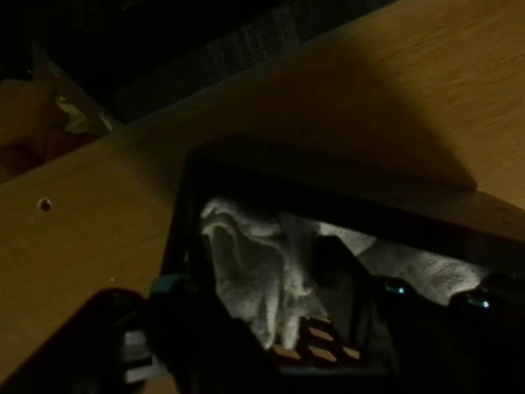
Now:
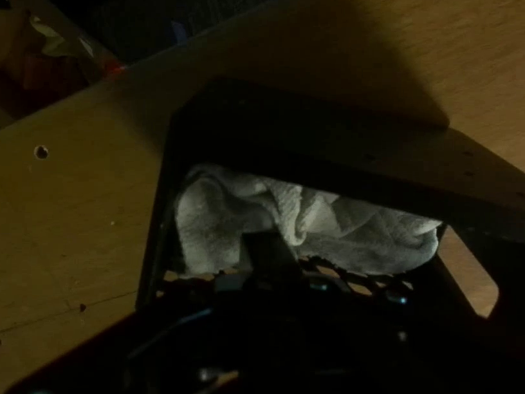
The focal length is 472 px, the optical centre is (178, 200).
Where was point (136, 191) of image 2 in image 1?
[137, 246]
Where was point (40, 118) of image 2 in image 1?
[47, 171]
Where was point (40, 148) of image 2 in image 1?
[44, 201]
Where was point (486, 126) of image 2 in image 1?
[495, 182]
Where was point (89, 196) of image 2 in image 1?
[90, 251]
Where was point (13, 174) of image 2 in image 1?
[16, 227]
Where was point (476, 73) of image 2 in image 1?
[480, 128]
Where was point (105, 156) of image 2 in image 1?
[108, 209]
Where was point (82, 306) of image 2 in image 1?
hidden
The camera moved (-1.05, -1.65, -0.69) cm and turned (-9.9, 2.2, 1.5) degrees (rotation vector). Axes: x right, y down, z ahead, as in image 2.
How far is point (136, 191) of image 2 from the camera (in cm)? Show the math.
In image 1: (137, 246)
Lens distortion: small
Without the rotation = (137, 246) rotated by (9.9, -2.2, -1.5) degrees = (119, 166)
Disparity in y = 166 − 191 = -25 px
Pixels from centre = 166 − 200 = -34 px
Depth = (focal length × move down − pixels from centre × move ahead) / disparity = (472 × (-1.65) − (-34) × (-0.69)) / (-25) = (-778.8 − 23.46) / (-25) = -802.26 / (-25) = 32.1 cm
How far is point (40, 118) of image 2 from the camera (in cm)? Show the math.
In image 1: (47, 171)
Lens distortion: small
Without the rotation = (47, 171) rotated by (9.9, -2.2, -1.5) degrees = (22, 90)
Disparity in y = 90 − 118 = -28 px
Pixels from centre = 90 − 200 = -110 px
Depth = (focal length × move down − pixels from centre × move ahead) / disparity = (472 × (-1.65) − (-110) × (-0.69)) / (-28) = (-778.8 − 75.9) / (-28) = -854.7 / (-28) = 30.5 cm
